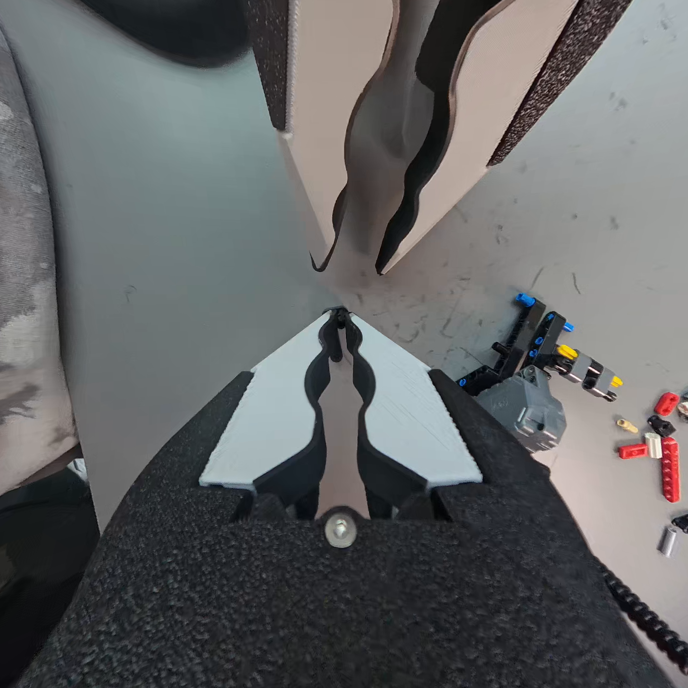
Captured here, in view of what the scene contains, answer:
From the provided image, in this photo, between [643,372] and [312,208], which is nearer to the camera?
[312,208]

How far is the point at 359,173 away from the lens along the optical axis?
5.89 inches

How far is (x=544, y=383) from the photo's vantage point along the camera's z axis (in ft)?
0.48

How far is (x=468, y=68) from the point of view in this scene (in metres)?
0.08

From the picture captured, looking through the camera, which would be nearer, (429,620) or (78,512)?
(429,620)

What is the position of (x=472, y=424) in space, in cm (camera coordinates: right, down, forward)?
(3.4, 2.1, 7.7)

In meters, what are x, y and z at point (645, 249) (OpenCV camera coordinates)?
(0.171, -0.054, 0.164)

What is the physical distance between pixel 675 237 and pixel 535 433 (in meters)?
0.14

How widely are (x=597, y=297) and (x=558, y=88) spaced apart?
13.1cm

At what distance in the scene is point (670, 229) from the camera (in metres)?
0.16

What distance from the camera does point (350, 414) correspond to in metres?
0.19

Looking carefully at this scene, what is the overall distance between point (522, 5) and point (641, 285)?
172 millimetres

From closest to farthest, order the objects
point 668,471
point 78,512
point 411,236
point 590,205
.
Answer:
point 411,236 < point 590,205 < point 668,471 < point 78,512

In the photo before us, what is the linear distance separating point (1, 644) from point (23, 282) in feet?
2.71

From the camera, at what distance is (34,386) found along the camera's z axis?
0.533 ft

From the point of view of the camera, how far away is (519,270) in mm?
166

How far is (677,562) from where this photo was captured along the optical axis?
0.23 metres

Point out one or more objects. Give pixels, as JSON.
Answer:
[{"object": "black toothed strip", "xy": [640, 614]}]
